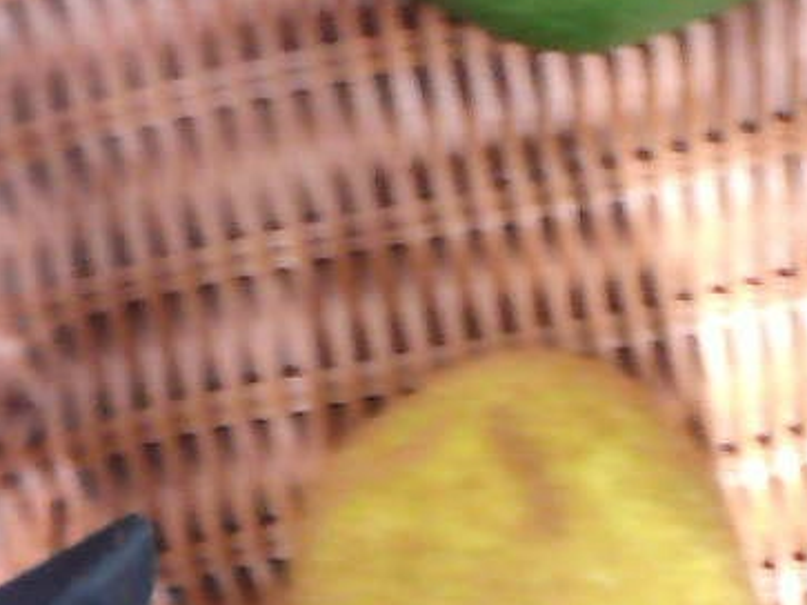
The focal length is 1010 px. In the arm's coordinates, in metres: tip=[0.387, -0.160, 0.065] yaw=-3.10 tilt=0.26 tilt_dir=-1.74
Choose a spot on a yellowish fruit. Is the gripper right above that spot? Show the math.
Yellowish fruit: at (539, 603)
Where the gripper would land: (540, 538)
Error right in the picture ≈ -0.001 m
Error up in the picture ≈ -0.001 m
Picture right, in the arm's axes = (cos(yaw), sin(yaw)) = (cos(-3.10), sin(-3.10)) = (-0.999, -0.042)
Picture up, in the arm's axes = (-sin(yaw), cos(yaw)) = (0.042, -0.999)
Move = error right * picture right + error up * picture up = -0.001 * (-0.999, -0.042) + (-0.001) * (0.042, -0.999) = (0.001, 0.001) m
New position = tip + move = (0.387, -0.160) + (0.001, 0.001) = (0.388, -0.159) m
Distance to move = sqrt(0.001^2 + 0.001^2) = 0.001 m
Lined up (within 0.02 m)? 0.001 < 0.02, so yes
